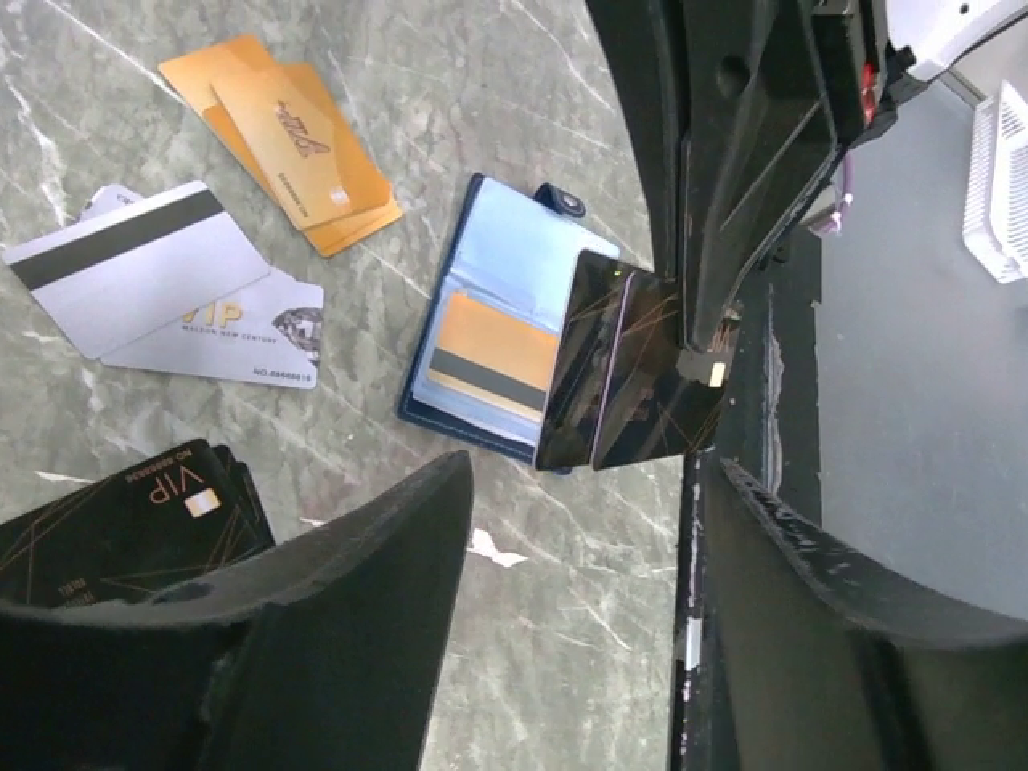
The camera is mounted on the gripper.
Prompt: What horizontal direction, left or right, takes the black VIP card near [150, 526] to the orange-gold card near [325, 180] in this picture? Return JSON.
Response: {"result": "right"}

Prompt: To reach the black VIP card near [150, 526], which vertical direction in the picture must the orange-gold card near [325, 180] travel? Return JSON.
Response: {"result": "down"}

